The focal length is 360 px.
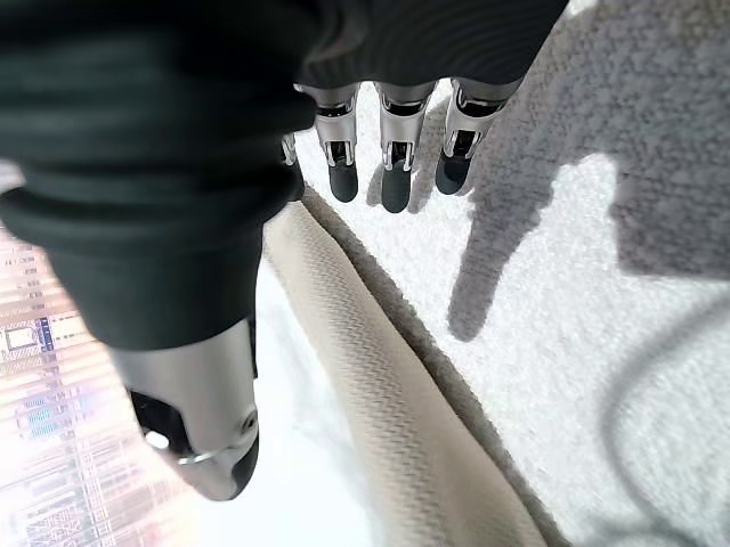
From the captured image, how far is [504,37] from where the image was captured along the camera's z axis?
0.224ft

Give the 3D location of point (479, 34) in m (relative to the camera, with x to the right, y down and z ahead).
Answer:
(0.024, -0.047, 0.067)

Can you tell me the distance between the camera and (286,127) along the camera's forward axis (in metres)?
0.06

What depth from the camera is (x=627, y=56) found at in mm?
101

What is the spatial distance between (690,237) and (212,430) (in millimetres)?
132

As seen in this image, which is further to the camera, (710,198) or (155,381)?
(710,198)

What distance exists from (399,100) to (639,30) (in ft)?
0.22

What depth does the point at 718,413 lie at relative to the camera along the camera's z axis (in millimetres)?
103

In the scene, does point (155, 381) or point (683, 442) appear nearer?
point (155, 381)

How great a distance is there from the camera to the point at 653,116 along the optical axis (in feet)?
0.33

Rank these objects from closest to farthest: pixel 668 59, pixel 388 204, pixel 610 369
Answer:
pixel 668 59
pixel 610 369
pixel 388 204

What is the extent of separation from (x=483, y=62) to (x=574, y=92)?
6.0 cm

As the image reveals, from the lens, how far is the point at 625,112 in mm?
105

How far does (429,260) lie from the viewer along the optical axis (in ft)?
0.58

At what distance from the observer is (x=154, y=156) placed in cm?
4.5

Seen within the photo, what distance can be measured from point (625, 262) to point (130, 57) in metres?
0.13

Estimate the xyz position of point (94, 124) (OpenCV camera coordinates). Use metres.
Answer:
(-0.030, -0.019, 0.041)
